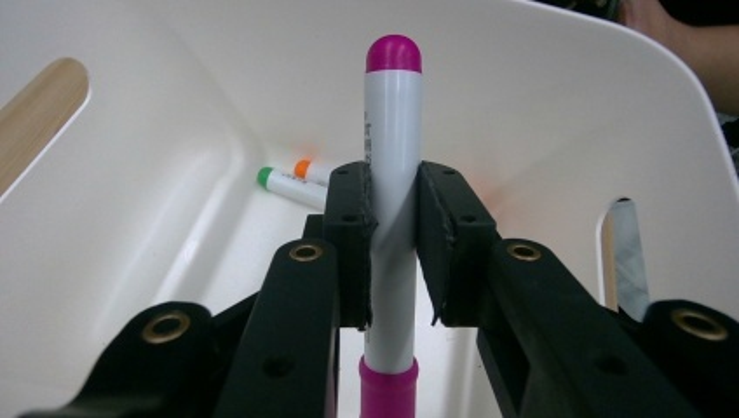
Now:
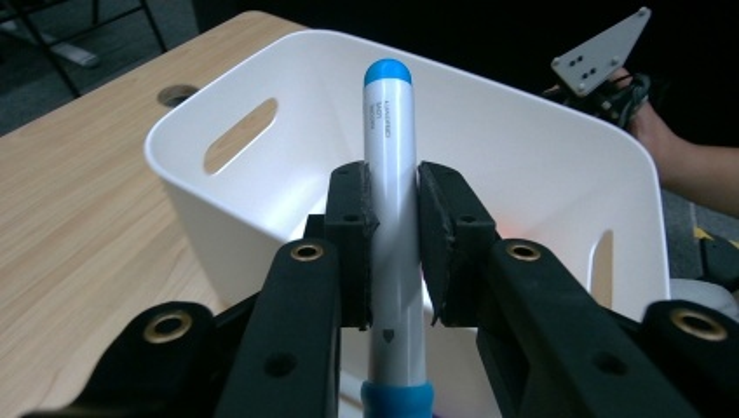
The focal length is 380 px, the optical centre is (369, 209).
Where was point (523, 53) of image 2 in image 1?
out of view
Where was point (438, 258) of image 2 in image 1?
on the gripper
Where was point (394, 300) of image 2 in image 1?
moved
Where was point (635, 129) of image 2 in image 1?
[623, 16]
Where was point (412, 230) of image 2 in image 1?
moved
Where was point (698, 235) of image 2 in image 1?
hidden
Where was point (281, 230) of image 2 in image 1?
[164, 247]
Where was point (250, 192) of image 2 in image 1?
[87, 214]
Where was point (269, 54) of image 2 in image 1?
out of view
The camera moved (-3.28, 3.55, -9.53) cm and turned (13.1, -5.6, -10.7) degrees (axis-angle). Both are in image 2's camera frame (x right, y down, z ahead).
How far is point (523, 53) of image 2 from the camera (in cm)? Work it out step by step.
Same point in image 1: out of view, so can't triangulate
Depth by eye: about 65.9 cm
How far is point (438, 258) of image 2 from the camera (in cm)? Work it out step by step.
Same point in image 1: it moves with the camera, so can't triangulate
Depth by eye: about 9.1 cm
